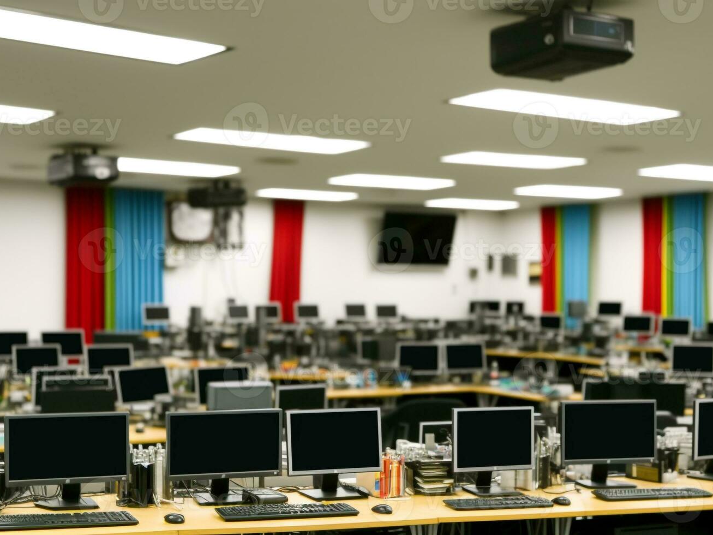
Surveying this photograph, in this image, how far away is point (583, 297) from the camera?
16919mm

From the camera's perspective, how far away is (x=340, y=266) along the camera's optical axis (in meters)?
17.0

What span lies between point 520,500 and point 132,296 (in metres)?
10.7

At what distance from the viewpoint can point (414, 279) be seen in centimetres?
1798

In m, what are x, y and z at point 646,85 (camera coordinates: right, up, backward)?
(1.98, 1.24, -6.27)

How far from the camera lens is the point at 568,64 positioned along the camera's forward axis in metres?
4.04

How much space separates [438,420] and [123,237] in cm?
813

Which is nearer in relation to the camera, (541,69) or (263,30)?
(541,69)

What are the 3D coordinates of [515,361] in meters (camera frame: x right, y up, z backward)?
(2.67, -1.58, -15.34)

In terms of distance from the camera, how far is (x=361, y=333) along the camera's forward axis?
14.7 m

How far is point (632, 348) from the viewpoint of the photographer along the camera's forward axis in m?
13.8

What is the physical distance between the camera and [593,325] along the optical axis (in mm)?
14415

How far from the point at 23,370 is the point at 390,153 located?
4489mm

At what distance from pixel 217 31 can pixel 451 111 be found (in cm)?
279

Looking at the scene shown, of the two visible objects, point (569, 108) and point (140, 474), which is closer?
point (140, 474)

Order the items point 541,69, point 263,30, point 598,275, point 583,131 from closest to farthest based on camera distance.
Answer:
point 541,69
point 263,30
point 583,131
point 598,275

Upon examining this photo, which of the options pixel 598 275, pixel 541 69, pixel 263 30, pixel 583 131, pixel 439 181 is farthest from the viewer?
pixel 598 275

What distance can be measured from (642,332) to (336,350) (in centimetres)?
464

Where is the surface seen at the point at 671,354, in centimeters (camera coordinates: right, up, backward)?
(347, -96, -1009)

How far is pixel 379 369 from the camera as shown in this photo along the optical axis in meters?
10.6

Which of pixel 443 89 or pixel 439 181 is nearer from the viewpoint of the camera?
pixel 443 89

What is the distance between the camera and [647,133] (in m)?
8.45

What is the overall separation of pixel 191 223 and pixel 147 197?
2.81 feet
